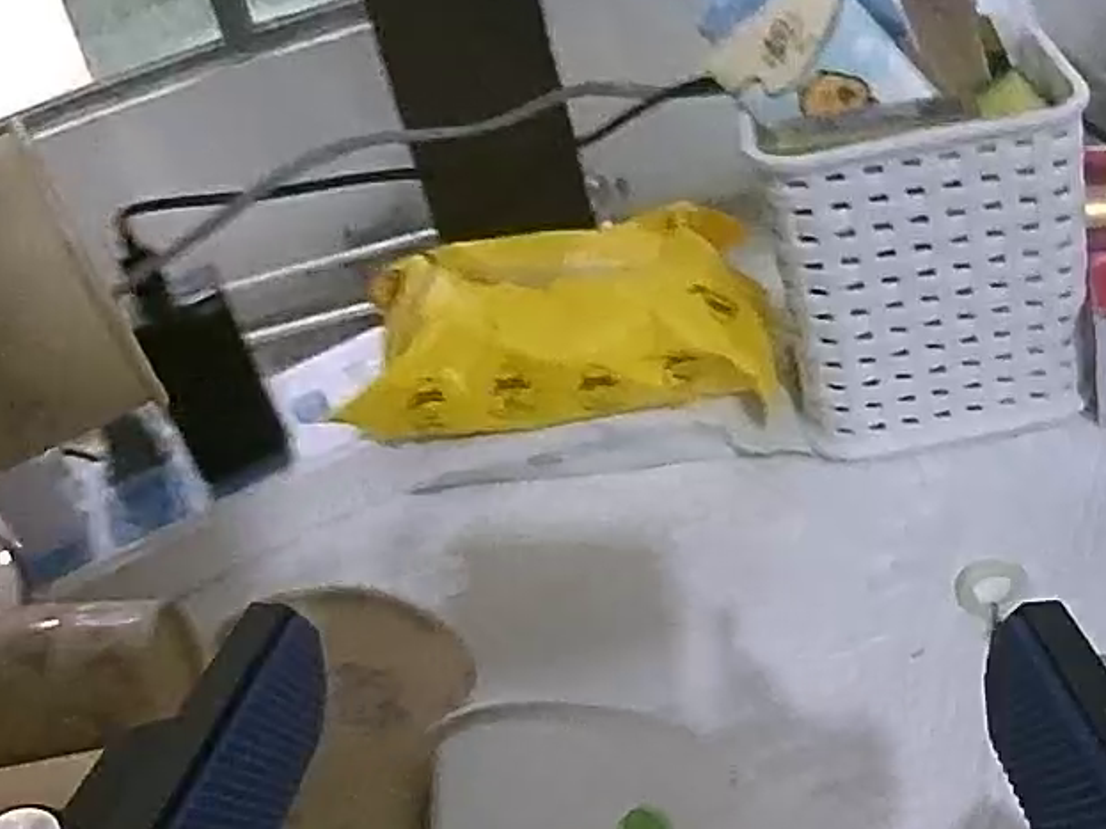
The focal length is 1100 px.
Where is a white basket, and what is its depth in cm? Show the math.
Pixel: (931, 254)
Edges: (786, 292), (1083, 223)
Span in pixels = sqrt((1083 - 786)^2 + (292 - 223)^2) = 305 px
True span: about 9.1 cm
Depth = focal length * true span / span in pixels = 1100 * 9.1 / 305 = 32.8 cm
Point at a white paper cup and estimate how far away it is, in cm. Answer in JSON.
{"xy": [576, 822], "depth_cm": 19.7}
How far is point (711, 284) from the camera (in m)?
0.353
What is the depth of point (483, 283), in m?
0.360
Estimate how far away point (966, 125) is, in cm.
28.4
